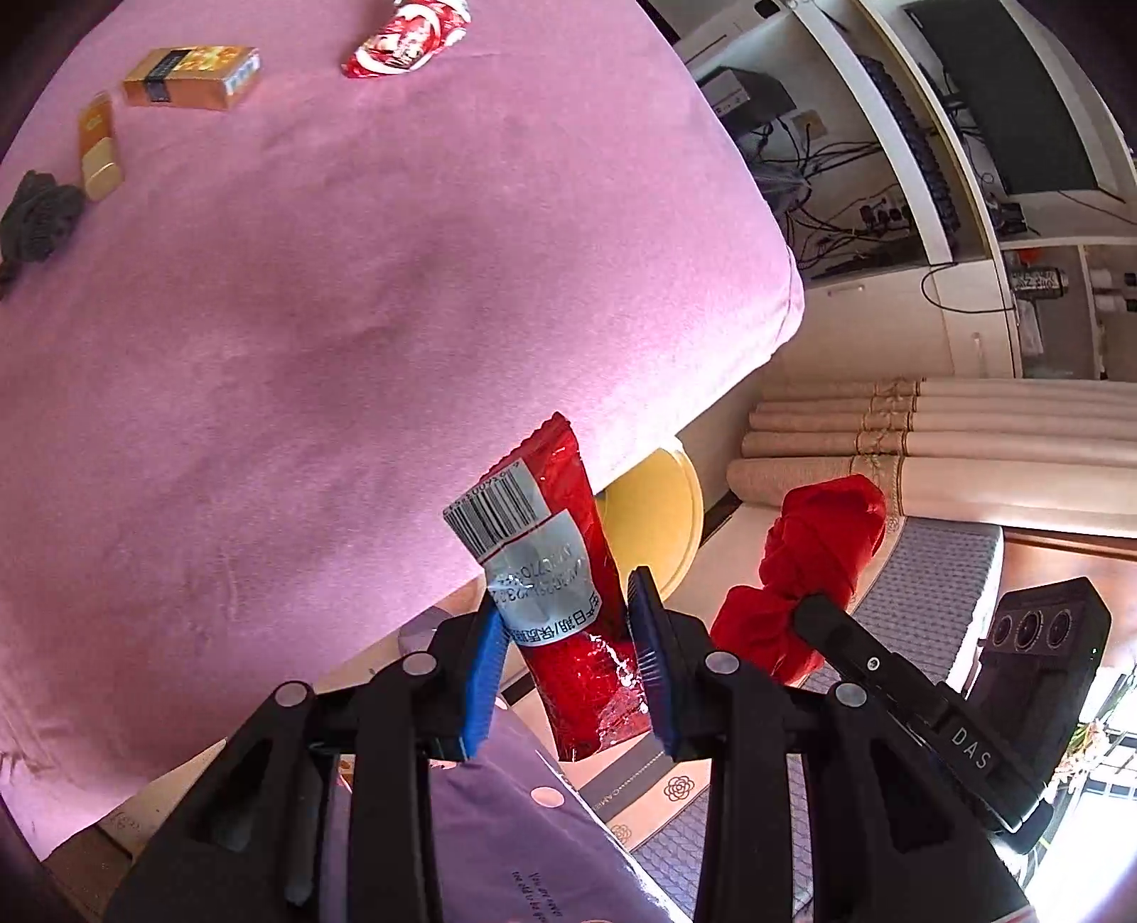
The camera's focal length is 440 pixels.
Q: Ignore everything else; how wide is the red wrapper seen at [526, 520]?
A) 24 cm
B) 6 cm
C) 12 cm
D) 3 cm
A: D)
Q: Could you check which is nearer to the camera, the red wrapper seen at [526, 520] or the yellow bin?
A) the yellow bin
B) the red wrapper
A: B)
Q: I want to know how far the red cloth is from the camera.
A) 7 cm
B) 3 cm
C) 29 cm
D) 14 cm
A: D)
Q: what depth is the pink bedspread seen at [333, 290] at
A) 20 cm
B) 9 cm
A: A)
